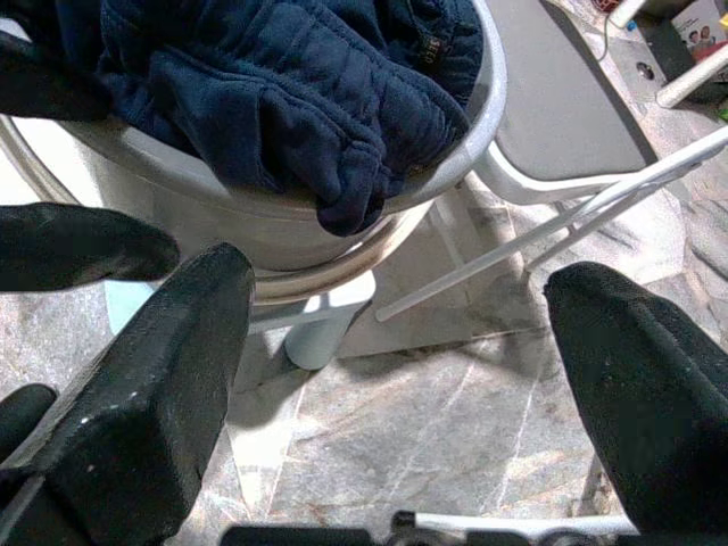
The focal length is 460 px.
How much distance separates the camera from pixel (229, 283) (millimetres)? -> 85 millimetres
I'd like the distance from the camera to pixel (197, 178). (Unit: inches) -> 7.9 inches
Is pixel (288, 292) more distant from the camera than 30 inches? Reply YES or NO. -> NO
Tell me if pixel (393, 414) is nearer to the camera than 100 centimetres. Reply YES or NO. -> YES
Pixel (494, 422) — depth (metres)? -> 0.915 metres
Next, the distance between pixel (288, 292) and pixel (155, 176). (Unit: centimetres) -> 16.9 centimetres
